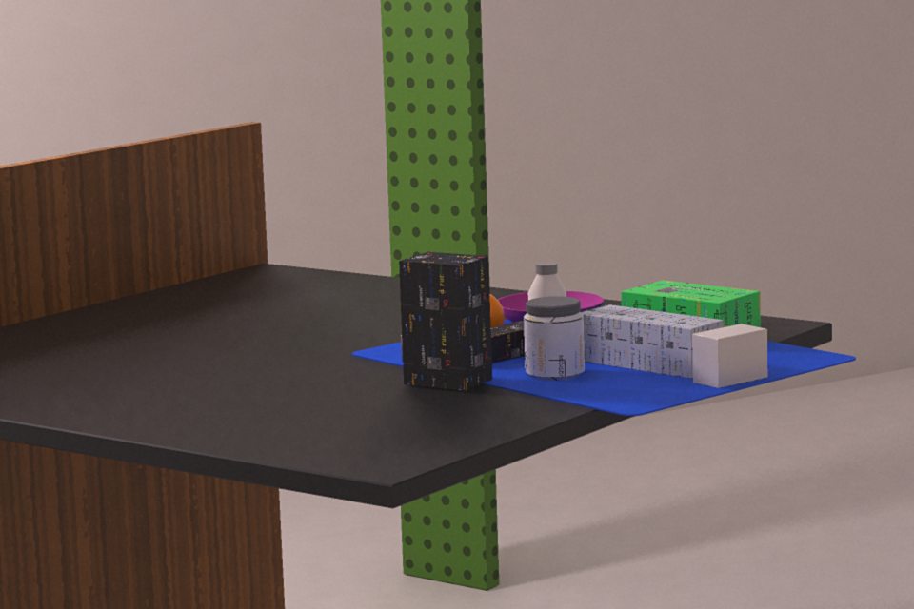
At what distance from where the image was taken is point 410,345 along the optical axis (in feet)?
10.69

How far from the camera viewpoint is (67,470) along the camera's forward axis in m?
3.91

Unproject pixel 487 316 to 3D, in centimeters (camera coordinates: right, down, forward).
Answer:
(4.1, 1.6, 326.6)

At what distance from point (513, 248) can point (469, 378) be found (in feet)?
9.42

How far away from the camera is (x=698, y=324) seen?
3.27m

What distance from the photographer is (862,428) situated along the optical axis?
6159mm

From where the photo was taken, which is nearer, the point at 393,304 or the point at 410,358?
the point at 410,358

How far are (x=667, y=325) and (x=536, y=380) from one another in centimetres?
18.7

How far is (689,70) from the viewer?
6.28 m

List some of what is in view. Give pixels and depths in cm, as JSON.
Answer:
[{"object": "jar", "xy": [554, 338], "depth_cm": 325.5}]

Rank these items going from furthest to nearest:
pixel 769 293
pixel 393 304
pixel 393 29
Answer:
pixel 769 293 > pixel 393 29 > pixel 393 304

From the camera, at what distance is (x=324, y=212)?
5.82 metres

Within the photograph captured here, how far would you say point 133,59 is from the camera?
5.52 metres

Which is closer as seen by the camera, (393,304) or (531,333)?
(531,333)

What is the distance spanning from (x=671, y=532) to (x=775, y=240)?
139.4 cm

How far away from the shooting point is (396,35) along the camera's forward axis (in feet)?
15.94

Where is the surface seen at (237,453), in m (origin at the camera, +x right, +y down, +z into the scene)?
(-0.261, 0.177, 2.958)

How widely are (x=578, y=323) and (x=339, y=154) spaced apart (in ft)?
8.56
